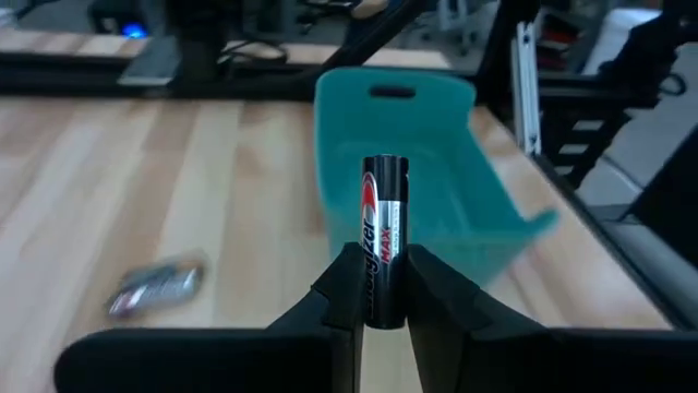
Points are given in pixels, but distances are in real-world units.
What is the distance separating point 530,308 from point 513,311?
21.5 cm

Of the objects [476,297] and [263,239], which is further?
[263,239]

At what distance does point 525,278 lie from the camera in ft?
0.876

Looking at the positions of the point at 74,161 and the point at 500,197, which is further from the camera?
the point at 74,161

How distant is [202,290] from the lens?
23.0cm

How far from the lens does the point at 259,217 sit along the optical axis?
0.282 metres

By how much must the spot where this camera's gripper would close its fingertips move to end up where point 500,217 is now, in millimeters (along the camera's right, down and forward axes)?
(97, -6, 145)

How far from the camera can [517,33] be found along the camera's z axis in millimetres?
414

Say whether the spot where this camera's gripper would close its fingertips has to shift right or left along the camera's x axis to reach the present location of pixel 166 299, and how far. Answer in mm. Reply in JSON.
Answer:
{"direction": "left", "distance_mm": 128}

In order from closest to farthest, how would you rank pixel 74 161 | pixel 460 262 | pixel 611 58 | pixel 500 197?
pixel 460 262 < pixel 500 197 < pixel 74 161 < pixel 611 58

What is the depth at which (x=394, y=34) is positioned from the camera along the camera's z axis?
1.348 ft

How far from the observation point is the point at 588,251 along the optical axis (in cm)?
29.7

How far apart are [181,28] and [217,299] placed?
298 millimetres

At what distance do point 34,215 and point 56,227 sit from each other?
23 mm

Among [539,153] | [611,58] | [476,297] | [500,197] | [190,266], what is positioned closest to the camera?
[476,297]

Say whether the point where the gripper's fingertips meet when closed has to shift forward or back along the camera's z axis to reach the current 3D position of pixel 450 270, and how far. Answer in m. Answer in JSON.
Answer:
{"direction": "back", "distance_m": 0.025}

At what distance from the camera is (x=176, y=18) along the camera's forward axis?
0.360 m

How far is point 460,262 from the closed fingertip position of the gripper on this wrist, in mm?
104

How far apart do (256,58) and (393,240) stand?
427 mm

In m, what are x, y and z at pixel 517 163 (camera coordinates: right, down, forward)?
(0.180, -0.040, 0.384)

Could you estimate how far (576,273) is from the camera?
0.909 ft

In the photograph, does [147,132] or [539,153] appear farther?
[539,153]

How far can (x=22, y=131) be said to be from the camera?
1.066 ft

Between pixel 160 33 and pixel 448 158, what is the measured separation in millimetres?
389

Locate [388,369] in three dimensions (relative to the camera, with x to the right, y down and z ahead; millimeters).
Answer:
(21, 99, 206)

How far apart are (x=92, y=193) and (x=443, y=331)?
0.311 metres

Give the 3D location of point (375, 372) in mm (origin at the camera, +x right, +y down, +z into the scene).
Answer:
(13, 100, 204)
